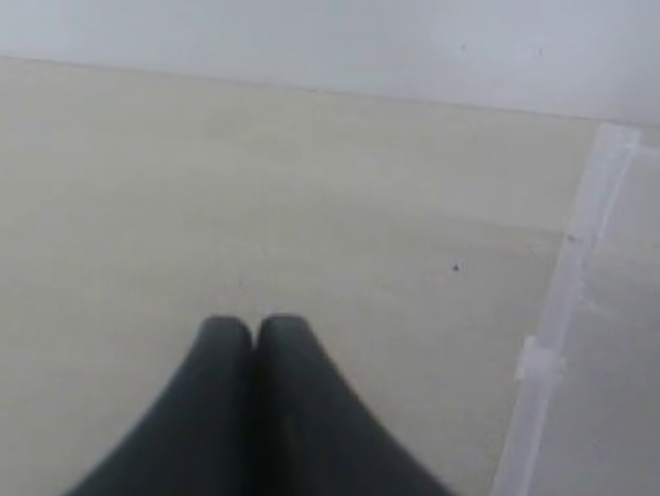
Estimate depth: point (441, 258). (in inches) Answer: ~16 in
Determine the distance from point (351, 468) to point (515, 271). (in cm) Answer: ~34 cm
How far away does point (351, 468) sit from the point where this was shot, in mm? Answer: ~81 mm
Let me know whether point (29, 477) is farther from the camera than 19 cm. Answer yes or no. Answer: yes
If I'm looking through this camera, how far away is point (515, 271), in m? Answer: ~0.41 m
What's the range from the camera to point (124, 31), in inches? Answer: ~20 in
